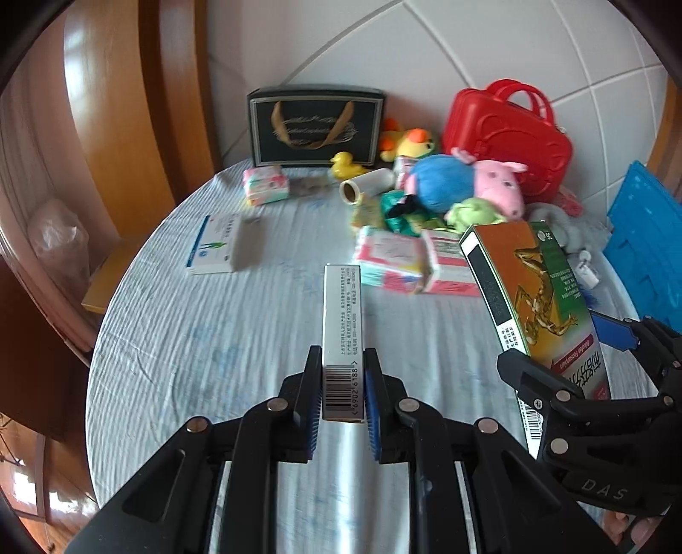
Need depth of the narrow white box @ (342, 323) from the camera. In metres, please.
~0.114m

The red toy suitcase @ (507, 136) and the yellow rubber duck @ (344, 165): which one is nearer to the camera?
The red toy suitcase

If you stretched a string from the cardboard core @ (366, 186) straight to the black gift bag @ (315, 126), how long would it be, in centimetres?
~15.9cm

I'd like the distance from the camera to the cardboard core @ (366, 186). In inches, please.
~17.3in

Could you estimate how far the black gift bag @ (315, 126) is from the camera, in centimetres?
~43.0cm

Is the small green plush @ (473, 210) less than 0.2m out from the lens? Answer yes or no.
No

